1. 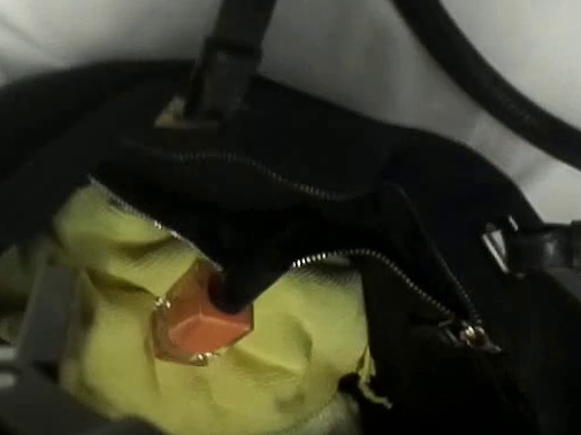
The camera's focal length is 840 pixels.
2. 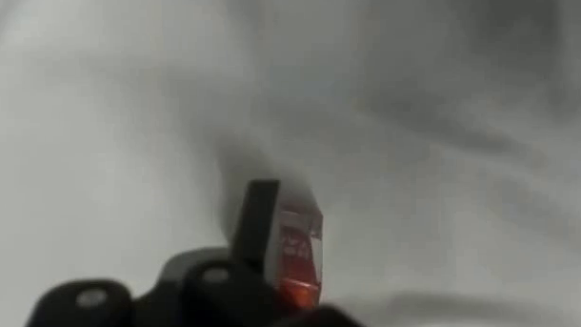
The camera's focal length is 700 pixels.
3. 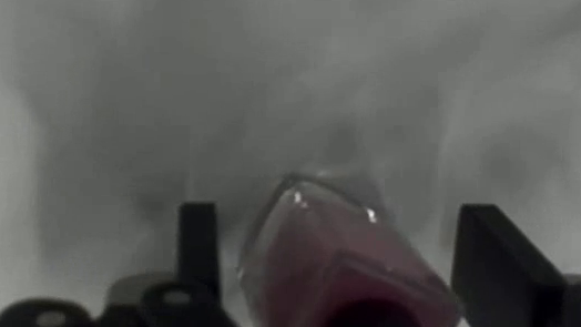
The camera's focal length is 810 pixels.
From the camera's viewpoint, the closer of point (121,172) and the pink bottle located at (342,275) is the pink bottle located at (342,275).
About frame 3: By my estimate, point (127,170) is 6.7 in from the camera.
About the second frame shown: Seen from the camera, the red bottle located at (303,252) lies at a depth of 9.0 in.
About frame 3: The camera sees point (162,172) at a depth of 6.8 in.
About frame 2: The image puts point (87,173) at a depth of 9.7 in.
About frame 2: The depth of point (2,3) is 8.7 in.
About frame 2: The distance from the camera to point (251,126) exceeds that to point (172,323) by 4.7 in.
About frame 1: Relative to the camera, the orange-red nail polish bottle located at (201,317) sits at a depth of 13.6 in.
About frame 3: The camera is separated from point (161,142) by 6.7 in.
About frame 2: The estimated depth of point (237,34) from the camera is 8.8 in.
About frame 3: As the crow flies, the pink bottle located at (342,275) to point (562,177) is 3.0 in.
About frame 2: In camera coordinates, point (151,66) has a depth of 9.0 in.
